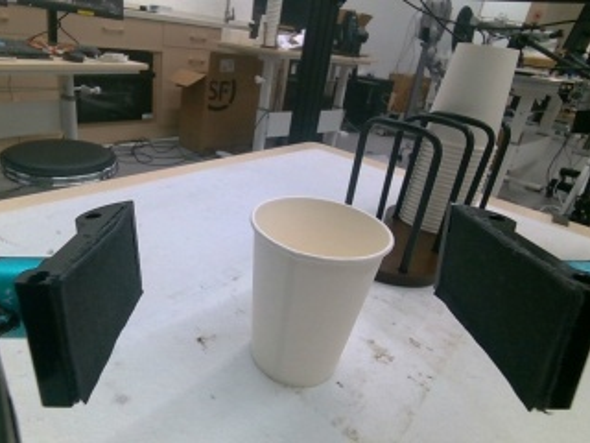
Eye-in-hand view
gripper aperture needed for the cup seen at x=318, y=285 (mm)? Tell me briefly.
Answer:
To grasp the cup seen at x=318, y=285, the gripper must open about 59 millimeters.
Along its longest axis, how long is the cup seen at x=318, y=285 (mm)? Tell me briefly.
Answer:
Measured along its longest side, the cup seen at x=318, y=285 is about 104 millimeters.
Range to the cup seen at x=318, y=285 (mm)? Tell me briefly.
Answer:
The range from the camera to the cup seen at x=318, y=285 is 189 millimeters.
